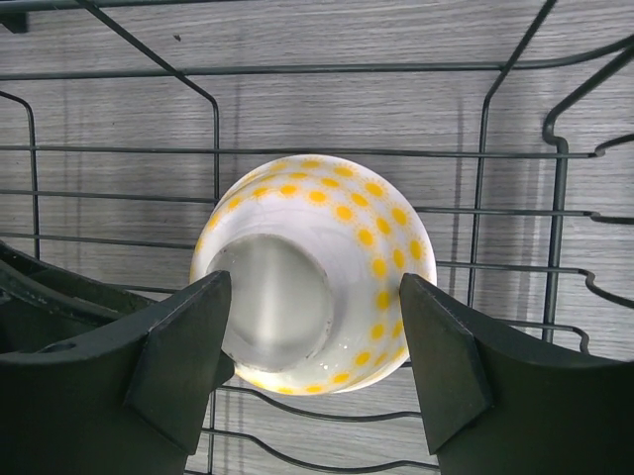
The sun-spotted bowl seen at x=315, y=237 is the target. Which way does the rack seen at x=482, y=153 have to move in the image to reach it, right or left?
Left

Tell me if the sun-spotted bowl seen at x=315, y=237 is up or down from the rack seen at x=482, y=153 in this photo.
Down

